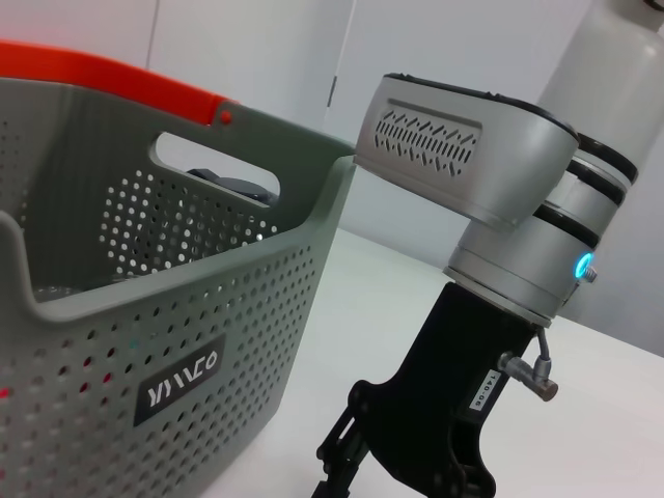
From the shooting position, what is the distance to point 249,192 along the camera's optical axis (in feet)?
1.65

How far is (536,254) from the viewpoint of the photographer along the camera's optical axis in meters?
0.27

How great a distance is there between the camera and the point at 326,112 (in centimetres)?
92.7

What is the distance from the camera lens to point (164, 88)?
46.5 cm

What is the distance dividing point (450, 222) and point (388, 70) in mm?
232

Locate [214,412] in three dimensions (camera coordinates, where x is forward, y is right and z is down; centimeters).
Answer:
(31.6, -5.5, 8.0)

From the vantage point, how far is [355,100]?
910 mm

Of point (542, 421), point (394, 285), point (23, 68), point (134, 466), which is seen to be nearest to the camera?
point (134, 466)

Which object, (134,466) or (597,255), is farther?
(597,255)

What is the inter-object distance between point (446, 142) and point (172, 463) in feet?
0.62

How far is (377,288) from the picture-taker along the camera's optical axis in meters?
0.74

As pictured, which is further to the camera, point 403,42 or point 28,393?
point 403,42

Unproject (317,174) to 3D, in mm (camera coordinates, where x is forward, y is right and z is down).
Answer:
(428, -5, -53)

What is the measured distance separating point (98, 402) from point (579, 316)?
2.654 feet

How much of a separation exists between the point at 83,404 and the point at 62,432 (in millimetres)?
11

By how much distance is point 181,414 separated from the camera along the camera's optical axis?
0.934 ft

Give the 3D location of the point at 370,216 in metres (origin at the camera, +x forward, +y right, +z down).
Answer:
(0.945, 0.068, -0.055)

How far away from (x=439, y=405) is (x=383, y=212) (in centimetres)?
66.6

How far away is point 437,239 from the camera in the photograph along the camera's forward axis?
36.17 inches

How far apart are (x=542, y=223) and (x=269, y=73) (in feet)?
1.80

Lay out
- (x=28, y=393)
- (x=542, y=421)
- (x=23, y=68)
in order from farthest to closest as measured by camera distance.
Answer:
1. (x=542, y=421)
2. (x=23, y=68)
3. (x=28, y=393)

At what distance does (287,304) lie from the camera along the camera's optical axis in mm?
360

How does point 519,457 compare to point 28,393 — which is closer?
point 28,393
